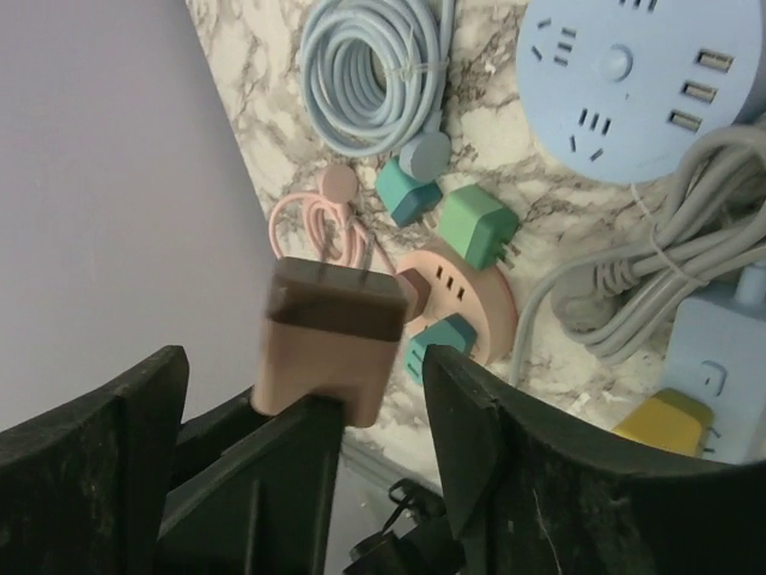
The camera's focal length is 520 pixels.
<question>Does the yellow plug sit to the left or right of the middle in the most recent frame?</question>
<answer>Right</answer>
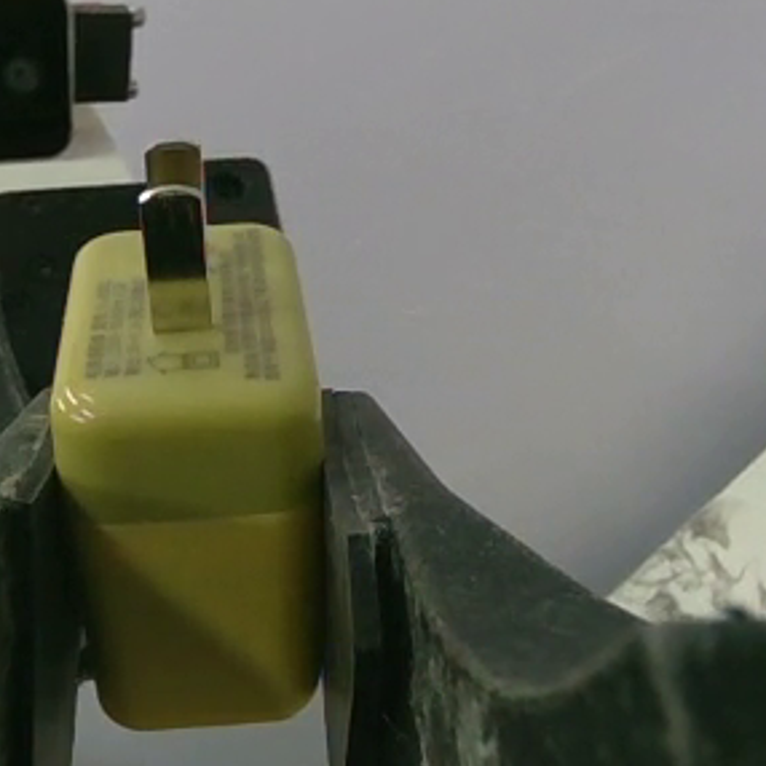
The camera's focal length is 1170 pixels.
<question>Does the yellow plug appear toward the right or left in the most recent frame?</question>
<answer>Left</answer>
